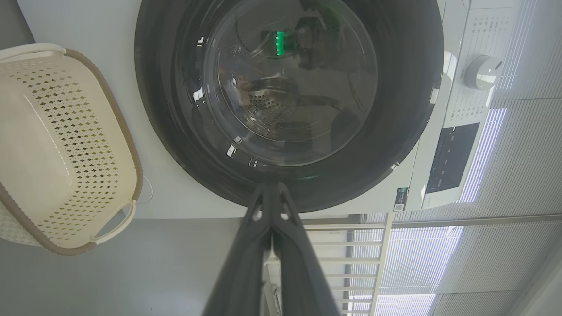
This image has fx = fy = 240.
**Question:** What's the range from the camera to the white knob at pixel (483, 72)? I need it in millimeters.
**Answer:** 376 mm

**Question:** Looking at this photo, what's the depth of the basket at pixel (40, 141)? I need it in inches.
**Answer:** 16.8 in

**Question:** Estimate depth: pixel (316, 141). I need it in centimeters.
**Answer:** 45.2 cm

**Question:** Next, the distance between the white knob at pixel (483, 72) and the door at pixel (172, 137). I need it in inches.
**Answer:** 21.2 in

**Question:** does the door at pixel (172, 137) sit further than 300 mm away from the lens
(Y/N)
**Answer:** Y

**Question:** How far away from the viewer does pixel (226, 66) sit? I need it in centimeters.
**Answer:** 41.8 cm

